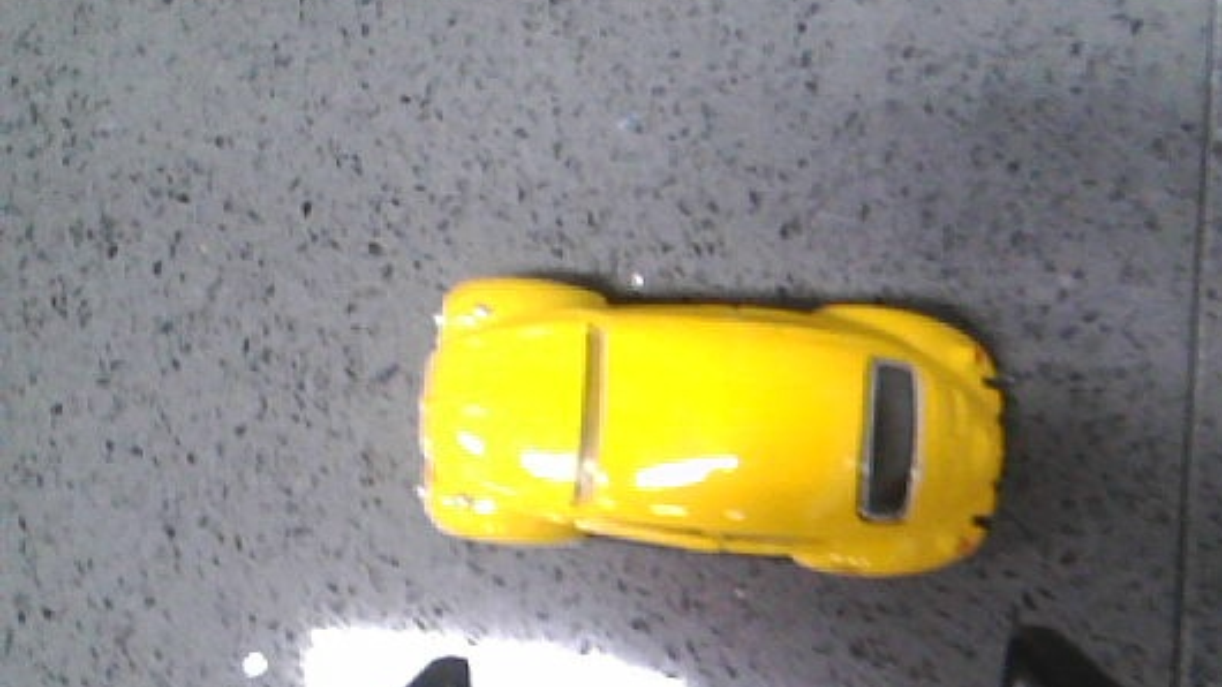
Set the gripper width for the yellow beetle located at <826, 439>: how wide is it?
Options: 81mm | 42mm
42mm
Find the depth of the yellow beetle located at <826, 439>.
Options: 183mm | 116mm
183mm
